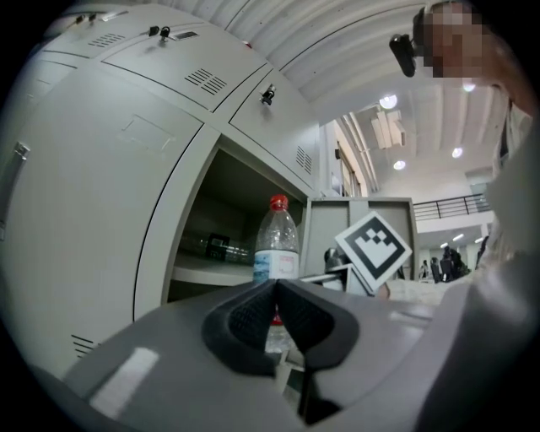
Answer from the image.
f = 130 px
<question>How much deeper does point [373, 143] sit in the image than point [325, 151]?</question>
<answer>About 185.9 centimeters</answer>
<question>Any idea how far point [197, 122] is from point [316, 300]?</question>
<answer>About 24.4 centimeters</answer>
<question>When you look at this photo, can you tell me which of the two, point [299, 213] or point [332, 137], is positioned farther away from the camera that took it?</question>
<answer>Point [332, 137]</answer>
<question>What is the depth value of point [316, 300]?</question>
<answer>About 6.6 centimeters</answer>
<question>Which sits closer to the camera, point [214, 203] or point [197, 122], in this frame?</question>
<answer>Point [197, 122]</answer>
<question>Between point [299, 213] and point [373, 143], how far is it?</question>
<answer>About 558.0 centimeters</answer>
